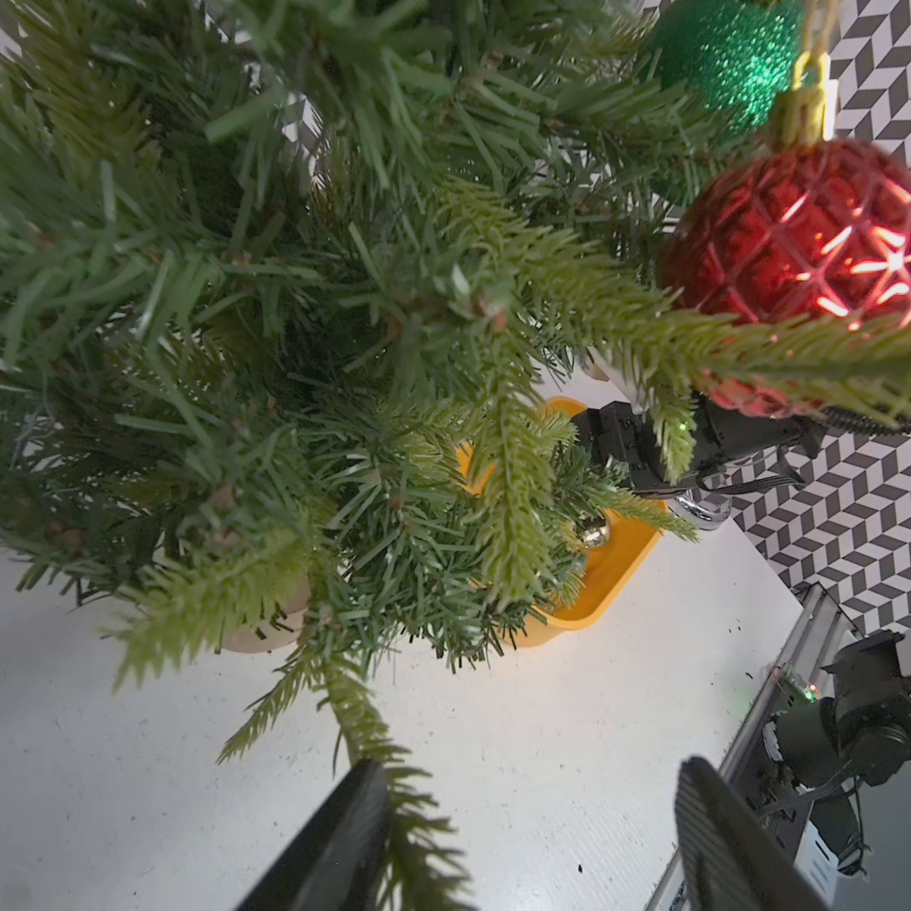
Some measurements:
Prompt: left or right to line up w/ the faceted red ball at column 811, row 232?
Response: The answer is right.

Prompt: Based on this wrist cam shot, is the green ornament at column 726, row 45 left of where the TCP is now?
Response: no

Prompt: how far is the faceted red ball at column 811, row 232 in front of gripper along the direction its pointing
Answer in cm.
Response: Approx. 4.3 cm.

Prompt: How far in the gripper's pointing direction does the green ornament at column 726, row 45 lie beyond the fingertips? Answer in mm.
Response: About 116 mm.

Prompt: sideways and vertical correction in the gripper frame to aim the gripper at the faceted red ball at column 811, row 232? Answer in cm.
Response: Move 5.8 cm to the right and 8.4 cm up.

